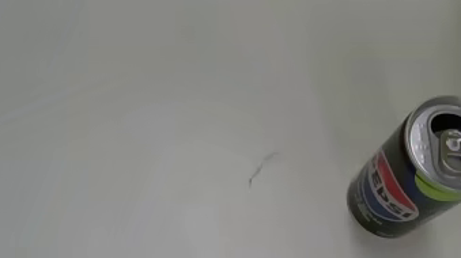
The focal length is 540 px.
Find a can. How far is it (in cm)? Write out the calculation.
Position in the image: (438, 155)
Edge pixels: (391, 136), (458, 202)
Apparent size = √((458 - 391)² + (202 - 136)²) = 94 px
True size ≈ 4.7 cm
Depth = focal length × true size / apparent size = 540 × 4.7 / 94 = 27.0 cm
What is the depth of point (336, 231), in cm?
34.4
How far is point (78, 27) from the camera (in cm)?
36.6
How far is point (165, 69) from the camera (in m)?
0.36
